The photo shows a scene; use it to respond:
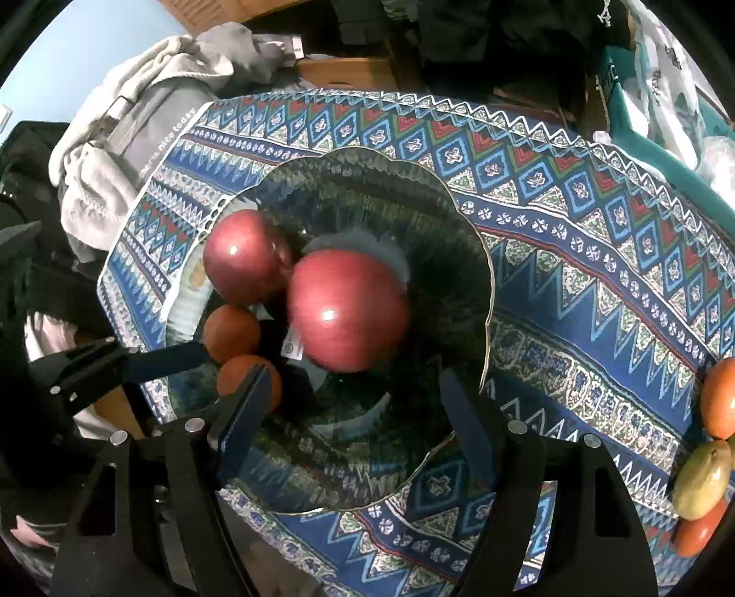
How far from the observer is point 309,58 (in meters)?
0.611

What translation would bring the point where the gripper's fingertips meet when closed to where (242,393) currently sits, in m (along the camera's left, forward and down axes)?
(0.041, -0.039, -0.002)

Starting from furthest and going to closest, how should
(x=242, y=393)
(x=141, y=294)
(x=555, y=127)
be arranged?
(x=141, y=294) → (x=555, y=127) → (x=242, y=393)

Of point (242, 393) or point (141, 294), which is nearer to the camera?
point (242, 393)

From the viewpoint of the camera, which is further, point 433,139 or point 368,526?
point 433,139

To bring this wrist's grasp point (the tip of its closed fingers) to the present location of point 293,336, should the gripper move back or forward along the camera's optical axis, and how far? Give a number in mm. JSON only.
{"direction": "forward", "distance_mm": 82}

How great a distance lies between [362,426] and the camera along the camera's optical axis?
17.1 centimetres

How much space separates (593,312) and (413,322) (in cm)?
11.7

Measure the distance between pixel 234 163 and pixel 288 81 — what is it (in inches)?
22.21

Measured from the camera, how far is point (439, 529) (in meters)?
0.117

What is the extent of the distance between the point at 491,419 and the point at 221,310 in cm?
19.2

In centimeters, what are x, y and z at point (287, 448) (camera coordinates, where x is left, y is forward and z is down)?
(5.0, 18.5, 11.2)

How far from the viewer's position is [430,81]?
55.7 centimetres

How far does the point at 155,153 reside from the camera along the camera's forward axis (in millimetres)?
374

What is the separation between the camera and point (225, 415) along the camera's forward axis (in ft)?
0.254

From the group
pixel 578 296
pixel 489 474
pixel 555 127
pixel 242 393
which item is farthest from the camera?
pixel 555 127

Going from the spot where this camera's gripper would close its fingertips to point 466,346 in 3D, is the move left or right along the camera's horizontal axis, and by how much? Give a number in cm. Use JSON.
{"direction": "right", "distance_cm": 6.3}

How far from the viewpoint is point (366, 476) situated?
0.503 feet

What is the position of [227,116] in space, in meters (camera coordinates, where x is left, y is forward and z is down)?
(0.186, 0.319, -0.262)

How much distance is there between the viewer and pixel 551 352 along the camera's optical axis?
129 mm

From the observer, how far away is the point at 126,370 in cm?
12.4

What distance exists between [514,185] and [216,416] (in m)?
0.221

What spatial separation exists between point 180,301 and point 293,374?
12.3 centimetres

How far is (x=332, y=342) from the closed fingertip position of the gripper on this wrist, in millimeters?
20

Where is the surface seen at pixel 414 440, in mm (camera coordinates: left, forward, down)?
(-34, 149, 84)

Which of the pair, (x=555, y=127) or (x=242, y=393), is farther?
(x=555, y=127)

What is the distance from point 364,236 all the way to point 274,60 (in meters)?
0.694
